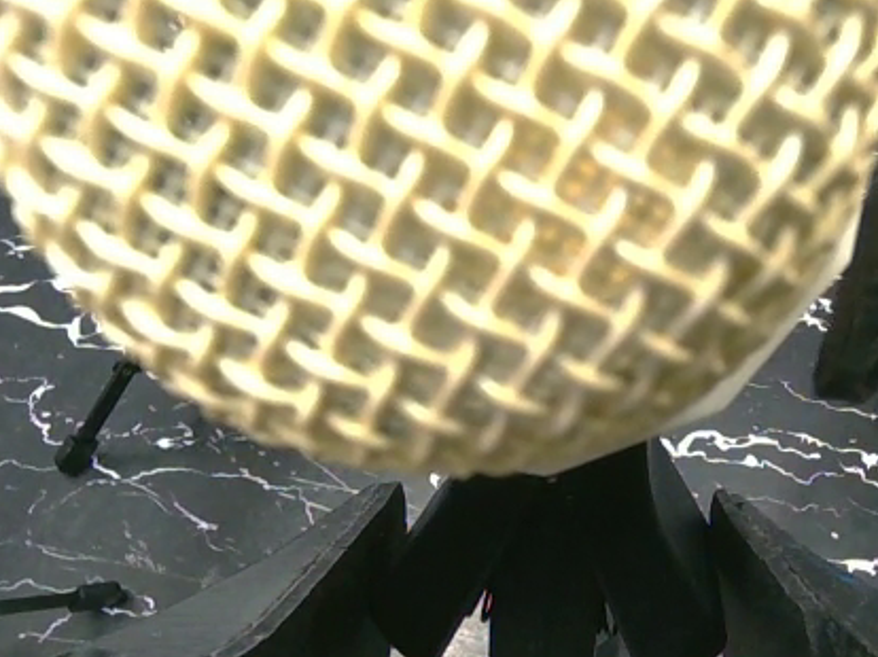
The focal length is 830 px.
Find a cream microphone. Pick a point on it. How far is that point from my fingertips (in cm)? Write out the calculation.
Where the fingertips would meet: at (555, 509), depth ≈ 14.9 cm
Cream microphone: at (457, 183), depth ≈ 5.9 cm
Ahead = object depth - fingertip depth = 5.9 - 14.9 = -9.0 cm
Right of the fingertips ≈ -0.6 cm
Down from the fingertips ≈ -3.4 cm
Total distance = sqrt(ahead^2 + right^2 + down^2) = sqrt((-9.0)^2 + (-0.6)^2 + (-3.4)^2) = 9.6 cm
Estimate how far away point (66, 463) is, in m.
0.43
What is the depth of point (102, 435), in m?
0.45
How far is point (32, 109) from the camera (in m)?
0.06
